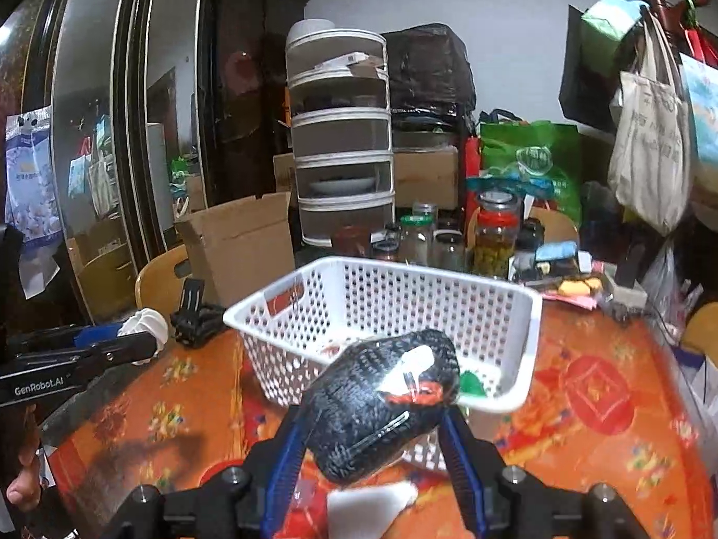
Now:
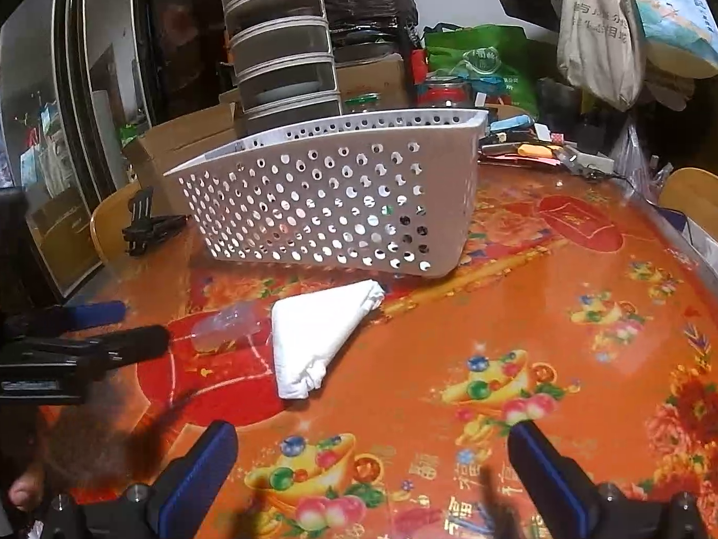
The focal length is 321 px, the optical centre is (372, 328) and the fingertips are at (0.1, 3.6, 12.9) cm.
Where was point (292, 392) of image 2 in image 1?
out of view
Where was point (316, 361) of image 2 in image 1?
out of view
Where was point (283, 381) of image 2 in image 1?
out of view
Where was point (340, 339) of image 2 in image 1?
[380, 533]
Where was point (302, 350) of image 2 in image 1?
out of view
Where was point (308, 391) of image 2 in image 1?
out of view
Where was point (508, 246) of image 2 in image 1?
[528, 434]
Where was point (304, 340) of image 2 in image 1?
[354, 534]
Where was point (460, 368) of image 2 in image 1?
out of view
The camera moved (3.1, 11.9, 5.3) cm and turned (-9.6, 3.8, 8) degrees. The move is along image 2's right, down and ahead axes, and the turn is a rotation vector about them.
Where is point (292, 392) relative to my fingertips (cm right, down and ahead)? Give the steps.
Match in image 1: out of view, so can't triangulate
Depth ≈ 17.0 cm
Right of the camera ≈ -4.4 cm
Down from the camera ≈ 3.5 cm
From the fingertips = (right, down, depth) - fingertips = (-4.4, 3.5, 17.0) - (0.1, 3.6, 12.9) = (-4.5, -0.1, 4.1) cm
Between the fingers? no
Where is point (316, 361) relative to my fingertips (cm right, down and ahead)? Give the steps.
Match in image 1: out of view, so can't triangulate
Depth ≈ 17.9 cm
Right of the camera = (x - centre x) · depth / focal length = (316 - 372) · 17.9 / 321 = -3.1 cm
Down from the camera = (y - centre y) · depth / focal length = (361 - 328) · 17.9 / 321 = 1.8 cm
From the fingertips = (right, down, depth) - fingertips = (-3.1, 1.8, 17.9) - (0.1, 3.6, 12.9) = (-3.2, -1.8, 5.0) cm
Between the fingers? no
